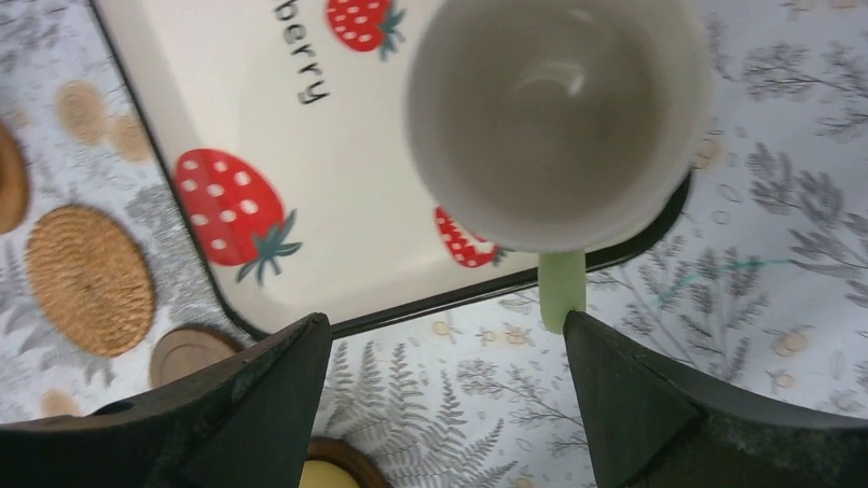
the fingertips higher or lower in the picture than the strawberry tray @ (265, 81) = Lower
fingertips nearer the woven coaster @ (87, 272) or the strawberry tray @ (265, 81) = The strawberry tray
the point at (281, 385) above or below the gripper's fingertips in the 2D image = Below
